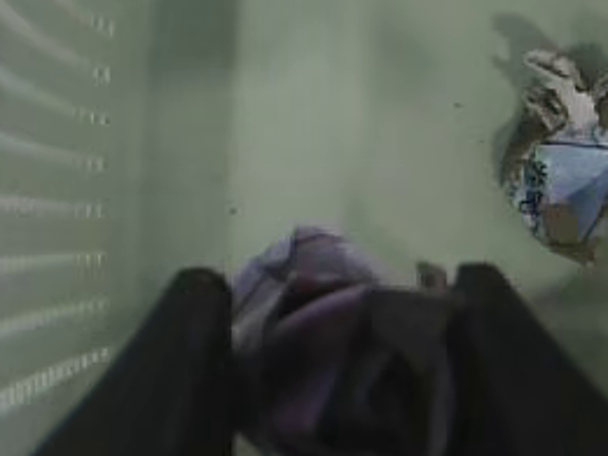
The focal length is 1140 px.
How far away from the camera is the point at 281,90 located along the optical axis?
0.282 m

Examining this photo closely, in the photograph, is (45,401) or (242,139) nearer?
(45,401)

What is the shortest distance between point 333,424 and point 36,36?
0.138 m

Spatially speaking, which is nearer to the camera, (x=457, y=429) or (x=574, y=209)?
(x=457, y=429)

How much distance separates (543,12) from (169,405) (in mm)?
215

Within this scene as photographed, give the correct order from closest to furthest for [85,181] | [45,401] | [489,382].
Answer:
[489,382] < [45,401] < [85,181]

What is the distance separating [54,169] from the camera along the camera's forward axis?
0.234 metres

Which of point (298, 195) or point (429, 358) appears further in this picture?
point (298, 195)

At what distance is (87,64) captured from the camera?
0.822ft

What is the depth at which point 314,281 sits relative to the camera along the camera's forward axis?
115 millimetres

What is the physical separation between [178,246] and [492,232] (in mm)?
76

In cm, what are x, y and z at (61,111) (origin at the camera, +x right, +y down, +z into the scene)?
(-5.0, -2.4, 23.7)

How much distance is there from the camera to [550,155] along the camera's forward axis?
0.271 metres

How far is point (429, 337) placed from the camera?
0.348 ft

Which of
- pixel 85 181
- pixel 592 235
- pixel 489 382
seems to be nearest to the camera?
pixel 489 382

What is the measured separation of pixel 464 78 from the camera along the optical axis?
0.929ft

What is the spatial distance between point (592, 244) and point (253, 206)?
81mm

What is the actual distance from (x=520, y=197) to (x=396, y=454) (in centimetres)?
17.7

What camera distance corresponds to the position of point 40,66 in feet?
0.733

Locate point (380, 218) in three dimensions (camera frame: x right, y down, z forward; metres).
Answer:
(0.019, -0.002, 0.281)

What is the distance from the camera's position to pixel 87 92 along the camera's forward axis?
0.826 feet

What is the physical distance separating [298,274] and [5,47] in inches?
4.32

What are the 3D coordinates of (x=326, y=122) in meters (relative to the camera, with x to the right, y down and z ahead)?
(0.005, -0.026, 0.282)
